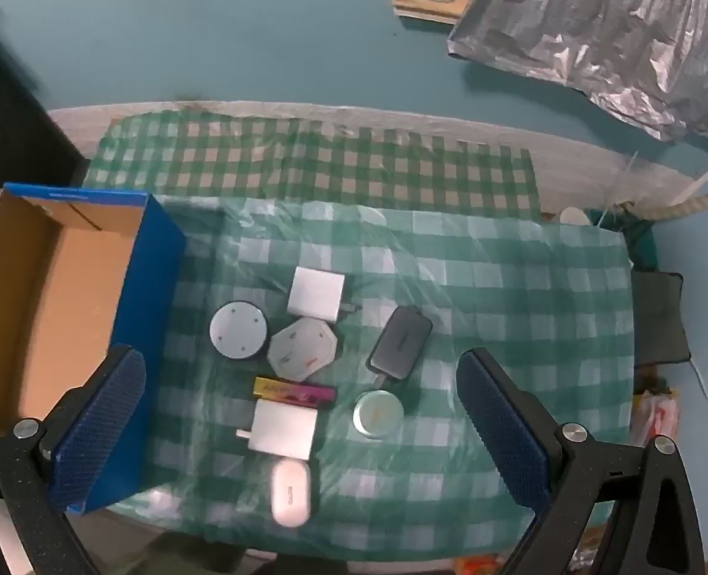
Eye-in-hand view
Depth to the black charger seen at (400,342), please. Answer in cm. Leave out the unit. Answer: 35.3
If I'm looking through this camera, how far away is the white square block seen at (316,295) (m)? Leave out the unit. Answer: 0.371
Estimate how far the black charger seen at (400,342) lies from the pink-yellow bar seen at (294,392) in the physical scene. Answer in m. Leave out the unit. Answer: 0.113
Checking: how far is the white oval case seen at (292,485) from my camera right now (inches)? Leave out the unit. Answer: 12.5
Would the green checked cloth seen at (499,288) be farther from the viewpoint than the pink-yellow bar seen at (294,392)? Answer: Yes.
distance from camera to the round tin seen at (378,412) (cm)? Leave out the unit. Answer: 31.0
